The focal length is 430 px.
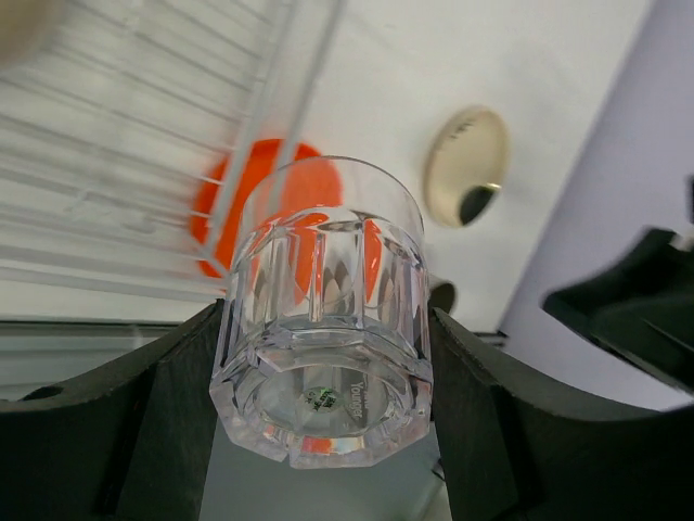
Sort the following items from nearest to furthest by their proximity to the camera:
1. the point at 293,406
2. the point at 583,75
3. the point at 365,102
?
the point at 293,406
the point at 365,102
the point at 583,75

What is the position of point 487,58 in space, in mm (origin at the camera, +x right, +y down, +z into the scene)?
(167, -241, 494)

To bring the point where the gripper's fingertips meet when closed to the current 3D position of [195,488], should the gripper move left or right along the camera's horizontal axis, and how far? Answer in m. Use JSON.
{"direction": "left", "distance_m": 0.033}

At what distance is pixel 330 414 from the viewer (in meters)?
0.122

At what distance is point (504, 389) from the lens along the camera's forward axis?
0.256ft

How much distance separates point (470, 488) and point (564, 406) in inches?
1.44

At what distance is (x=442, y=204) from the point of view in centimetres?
54.1

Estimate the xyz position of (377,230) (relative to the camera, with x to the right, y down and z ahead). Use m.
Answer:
(0.011, -0.011, 0.139)

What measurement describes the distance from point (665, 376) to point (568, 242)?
57.2cm

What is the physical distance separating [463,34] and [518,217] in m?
0.327

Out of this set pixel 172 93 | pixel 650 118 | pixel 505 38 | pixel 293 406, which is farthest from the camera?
pixel 650 118

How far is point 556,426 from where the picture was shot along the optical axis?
0.053m

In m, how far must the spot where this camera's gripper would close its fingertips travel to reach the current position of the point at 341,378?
0.037

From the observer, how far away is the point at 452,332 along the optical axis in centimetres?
11.5

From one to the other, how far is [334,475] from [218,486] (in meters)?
0.209

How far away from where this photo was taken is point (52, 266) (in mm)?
304

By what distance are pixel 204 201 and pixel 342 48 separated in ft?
0.598

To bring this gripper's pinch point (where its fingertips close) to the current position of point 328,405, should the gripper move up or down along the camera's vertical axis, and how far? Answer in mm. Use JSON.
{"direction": "down", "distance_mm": 22}

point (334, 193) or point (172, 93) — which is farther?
point (172, 93)

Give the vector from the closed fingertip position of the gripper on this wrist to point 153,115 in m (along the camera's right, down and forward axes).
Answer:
(-0.133, -0.125, 0.156)

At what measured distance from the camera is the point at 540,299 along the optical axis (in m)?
0.798

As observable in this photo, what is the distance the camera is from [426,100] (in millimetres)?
462

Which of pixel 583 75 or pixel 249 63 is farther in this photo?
pixel 583 75

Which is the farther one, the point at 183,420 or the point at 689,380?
the point at 689,380

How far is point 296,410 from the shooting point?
121 mm

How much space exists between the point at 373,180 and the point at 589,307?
216mm

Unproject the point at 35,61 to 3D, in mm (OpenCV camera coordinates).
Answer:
(-188, -122, 254)
